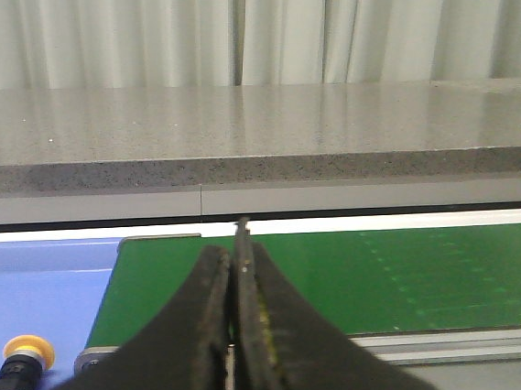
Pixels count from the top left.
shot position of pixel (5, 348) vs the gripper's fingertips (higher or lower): lower
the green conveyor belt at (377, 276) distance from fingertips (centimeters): 29
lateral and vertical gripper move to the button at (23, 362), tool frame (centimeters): left: 15 / down: 18
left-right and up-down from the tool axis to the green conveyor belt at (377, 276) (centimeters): right: 12 / down: 14
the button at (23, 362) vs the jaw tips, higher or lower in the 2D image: lower
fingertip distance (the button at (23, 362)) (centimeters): 29
